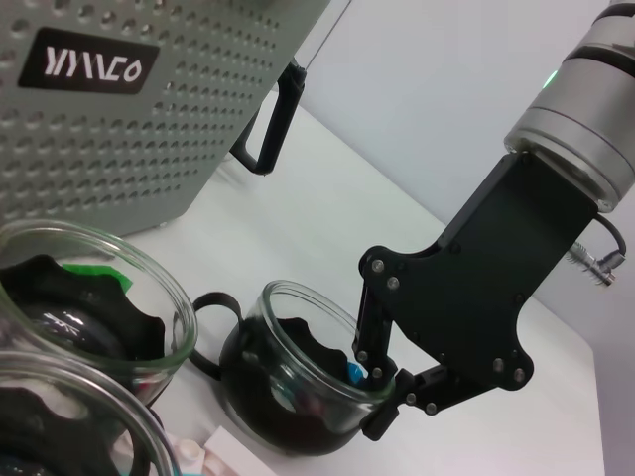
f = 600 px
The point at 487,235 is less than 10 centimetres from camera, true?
no
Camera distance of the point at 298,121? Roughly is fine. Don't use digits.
eighty-five centimetres
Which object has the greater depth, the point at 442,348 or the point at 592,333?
the point at 592,333
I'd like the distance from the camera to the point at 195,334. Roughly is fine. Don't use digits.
twenty-two centimetres
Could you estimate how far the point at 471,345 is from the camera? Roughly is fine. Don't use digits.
twenty-four centimetres
